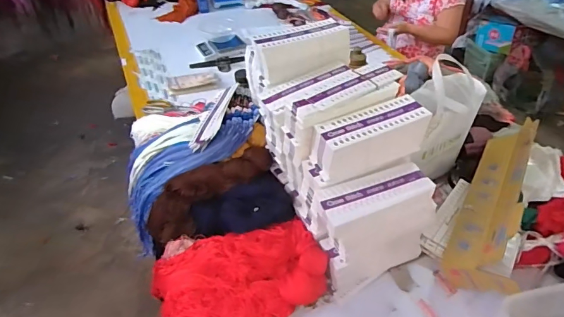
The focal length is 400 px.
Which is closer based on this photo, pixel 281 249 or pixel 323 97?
pixel 323 97

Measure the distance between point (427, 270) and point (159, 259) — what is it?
682mm

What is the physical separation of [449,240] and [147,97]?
1189 mm

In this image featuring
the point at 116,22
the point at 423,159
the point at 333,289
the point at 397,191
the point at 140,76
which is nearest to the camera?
the point at 397,191

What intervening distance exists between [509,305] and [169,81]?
4.721 ft

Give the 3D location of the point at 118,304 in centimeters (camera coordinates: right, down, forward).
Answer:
(-67.2, 60.2, 165.3)

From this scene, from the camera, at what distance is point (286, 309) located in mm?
903

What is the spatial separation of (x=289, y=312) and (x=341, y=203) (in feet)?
0.93

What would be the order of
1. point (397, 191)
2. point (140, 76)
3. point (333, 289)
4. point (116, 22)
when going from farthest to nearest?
1. point (116, 22)
2. point (140, 76)
3. point (333, 289)
4. point (397, 191)

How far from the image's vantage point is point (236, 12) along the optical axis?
7.000ft

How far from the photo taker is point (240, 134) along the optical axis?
3.585 ft

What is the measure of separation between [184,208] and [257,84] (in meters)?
0.39

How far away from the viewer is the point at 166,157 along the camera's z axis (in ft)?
3.67

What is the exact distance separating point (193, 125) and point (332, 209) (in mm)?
555

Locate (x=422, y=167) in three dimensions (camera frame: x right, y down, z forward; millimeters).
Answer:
(381, 23, 1090)

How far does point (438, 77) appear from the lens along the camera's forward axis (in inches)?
37.86

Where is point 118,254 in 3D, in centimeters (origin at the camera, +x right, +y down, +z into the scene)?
(-69.4, 40.7, 170.7)

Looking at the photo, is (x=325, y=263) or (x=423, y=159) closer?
(x=325, y=263)

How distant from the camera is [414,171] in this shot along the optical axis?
0.89 metres

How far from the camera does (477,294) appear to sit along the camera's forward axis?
941mm

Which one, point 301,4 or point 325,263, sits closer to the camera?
point 325,263

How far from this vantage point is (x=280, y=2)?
2327 mm

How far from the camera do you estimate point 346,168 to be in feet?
2.81
